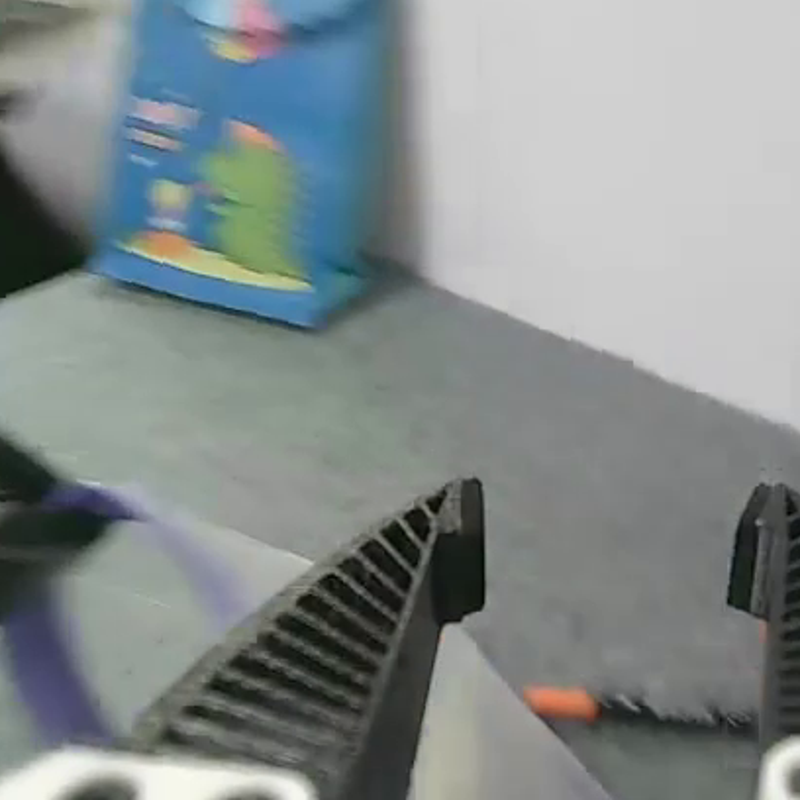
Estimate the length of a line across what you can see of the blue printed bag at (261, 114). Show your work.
Physical size ≈ 17.9 cm
Endpoints: (127, 97), (380, 129)
Size in pixels = √((380 - 127)² + (129 - 97)²) = 255 px
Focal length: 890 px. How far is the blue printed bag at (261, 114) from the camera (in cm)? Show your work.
Depth = focal length × physical size / size in pixels = 890 × 17.9 / 255 = 62.5 cm
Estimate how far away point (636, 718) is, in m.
0.352
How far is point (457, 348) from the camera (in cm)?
55.8
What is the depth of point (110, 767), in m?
0.071
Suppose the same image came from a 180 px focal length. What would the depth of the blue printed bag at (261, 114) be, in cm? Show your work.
Depth = focal length × physical size / size in pixels = 180 × 17.9 / 255 = 12.6 cm
